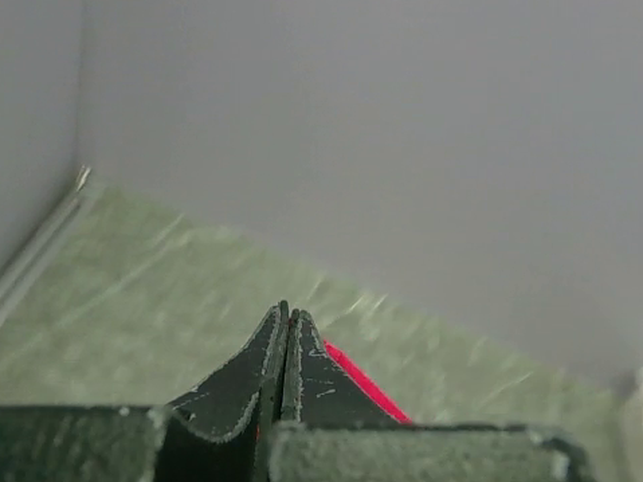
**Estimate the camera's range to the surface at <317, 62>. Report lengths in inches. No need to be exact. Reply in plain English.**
It's roughly 23 inches from the lens.

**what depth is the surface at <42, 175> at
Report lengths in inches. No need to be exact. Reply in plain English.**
Approximately 27 inches.

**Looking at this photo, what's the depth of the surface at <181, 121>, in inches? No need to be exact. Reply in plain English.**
27 inches from the camera.

